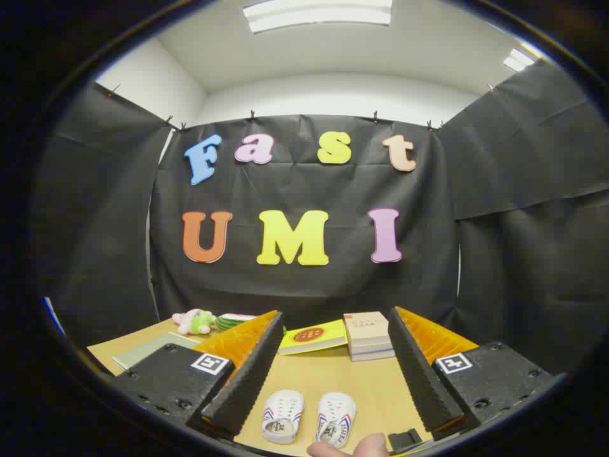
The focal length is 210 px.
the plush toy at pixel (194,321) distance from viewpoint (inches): 30.7
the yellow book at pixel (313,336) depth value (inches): 27.4
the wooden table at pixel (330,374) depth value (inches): 19.3
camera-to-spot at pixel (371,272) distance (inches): 41.4
